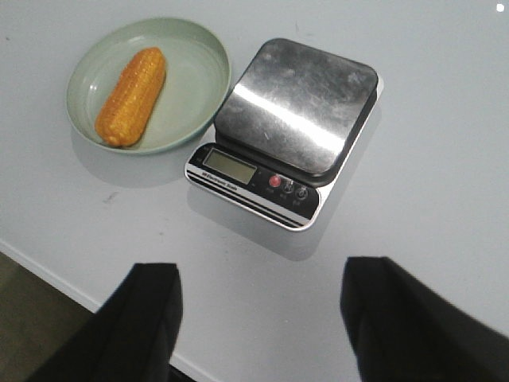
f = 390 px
is the scale over 8.8 centimeters wide -> yes
What distance is there between the plate @ <195, 89> and the corn @ <124, 114>? -> 9.6 centimeters
Could you check which is nearer to the camera, the scale or the plate? -> the scale
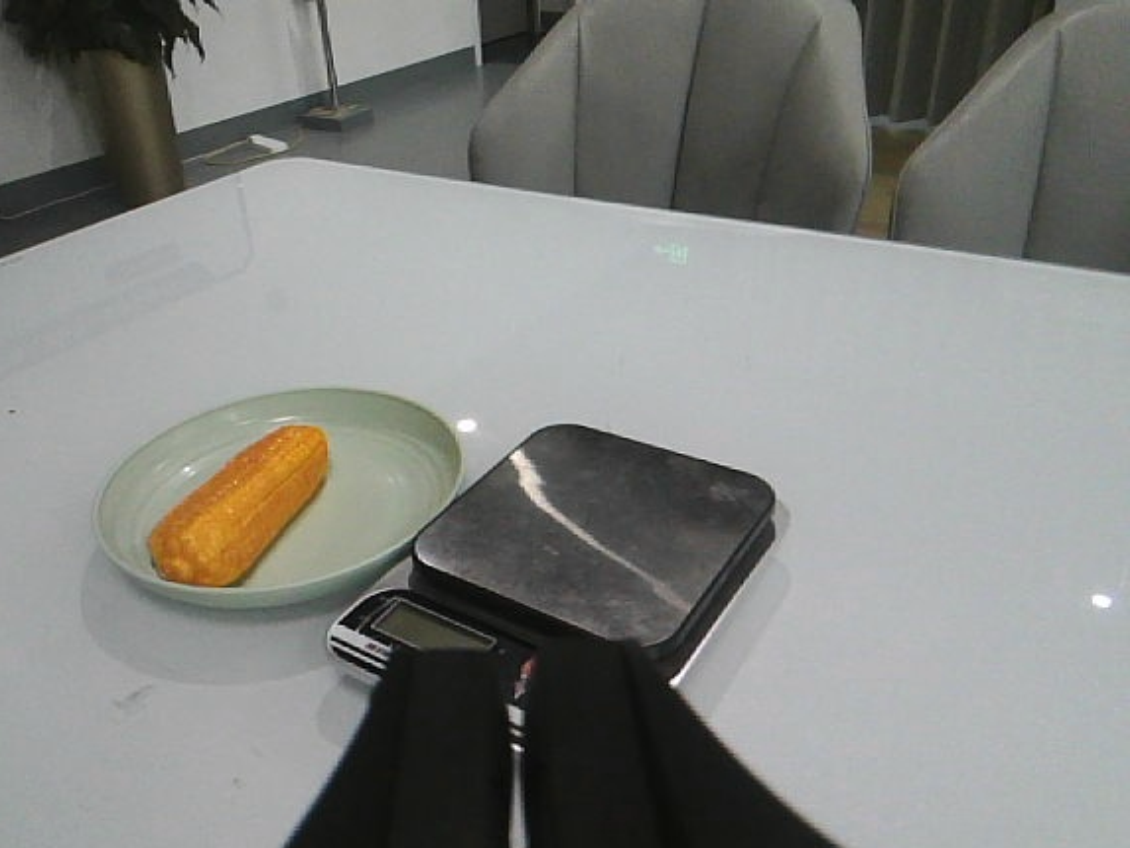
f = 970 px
is the corn over 8 centimeters wide -> no
What distance is there between the corn @ <219, 531> and the plate @ <395, 458>? -> 13.3 centimeters
Could you check which is nearer to the camera, the corn or the plate? -> the corn
